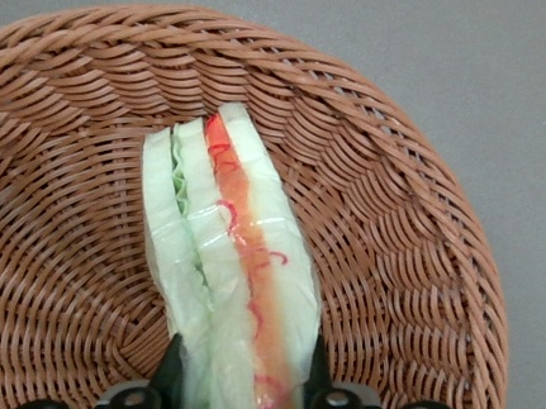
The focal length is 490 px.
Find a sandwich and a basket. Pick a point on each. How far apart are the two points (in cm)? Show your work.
Sandwich: pixel (227, 255), depth ≈ 14.9 cm
Basket: pixel (5, 209), depth ≈ 22.4 cm
Offset across the image ≈ 11.2 cm
Depth offset = 22.4 - 14.9 = 7.5 cm
Straight-line distance = sqrt(offset across the image^2 + depth offset^2) = sqrt(11.2^2 + 7.5^2) = 13.5 cm
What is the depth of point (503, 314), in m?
0.199
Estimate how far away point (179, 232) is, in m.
0.154
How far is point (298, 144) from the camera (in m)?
0.223
